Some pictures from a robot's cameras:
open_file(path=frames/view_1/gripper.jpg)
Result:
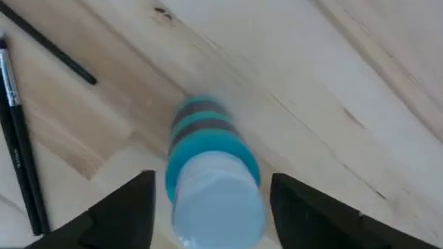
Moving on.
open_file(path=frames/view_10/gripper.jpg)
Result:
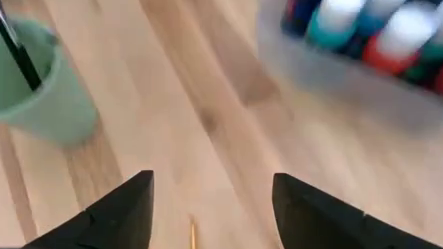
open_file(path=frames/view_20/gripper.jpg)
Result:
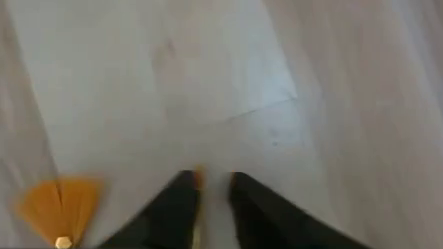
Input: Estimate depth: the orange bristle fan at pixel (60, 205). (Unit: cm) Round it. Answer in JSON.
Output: {"estimate_cm": 8}
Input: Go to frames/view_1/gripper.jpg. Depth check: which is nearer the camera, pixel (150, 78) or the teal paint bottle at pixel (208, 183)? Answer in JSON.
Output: {"estimate": "teal paint bottle at pixel (208, 183)"}
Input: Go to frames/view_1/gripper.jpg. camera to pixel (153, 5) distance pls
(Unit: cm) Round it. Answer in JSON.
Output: {"estimate_cm": 17}
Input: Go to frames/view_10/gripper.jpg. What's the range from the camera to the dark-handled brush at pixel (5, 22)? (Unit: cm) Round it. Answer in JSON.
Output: {"estimate_cm": 17}
